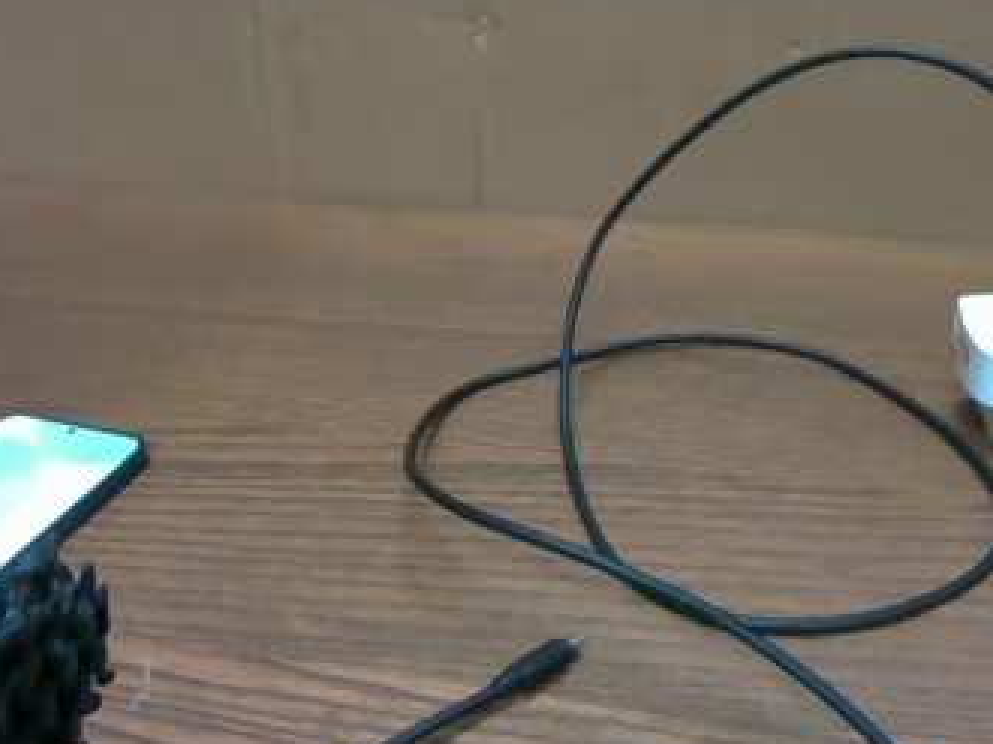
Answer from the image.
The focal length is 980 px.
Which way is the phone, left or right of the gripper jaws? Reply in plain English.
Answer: Left, no doubt.
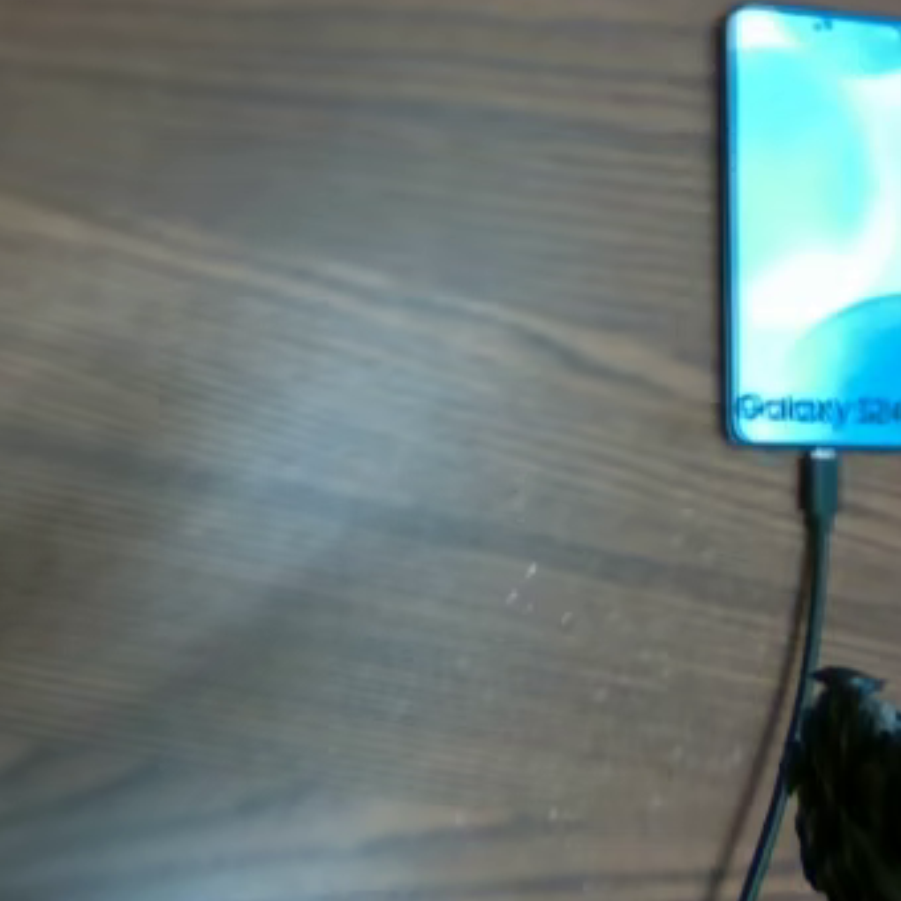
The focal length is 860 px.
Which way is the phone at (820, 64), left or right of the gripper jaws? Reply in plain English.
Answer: Right, no doubt.
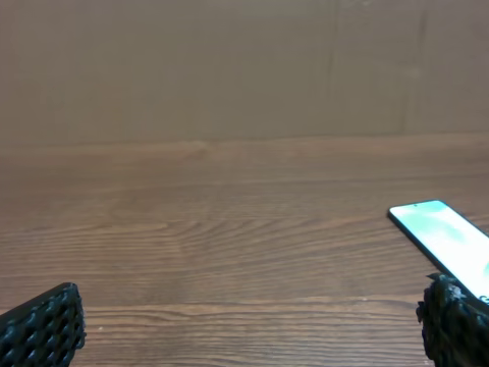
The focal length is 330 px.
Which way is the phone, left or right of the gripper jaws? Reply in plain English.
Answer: Right, no doubt.
